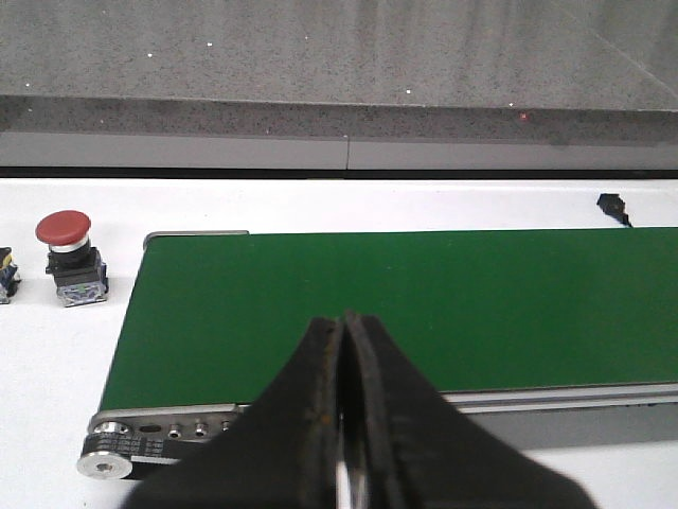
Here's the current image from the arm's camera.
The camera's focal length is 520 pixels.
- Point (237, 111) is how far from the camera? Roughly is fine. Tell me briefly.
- Close to 545 mm.
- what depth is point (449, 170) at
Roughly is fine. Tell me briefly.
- Around 624 mm.
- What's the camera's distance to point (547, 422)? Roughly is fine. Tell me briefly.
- Roughly 380 mm.
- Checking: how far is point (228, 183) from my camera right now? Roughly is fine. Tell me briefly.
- Point (228, 183) sits about 589 mm away.
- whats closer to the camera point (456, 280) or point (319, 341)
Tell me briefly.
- The nearer one is point (319, 341).
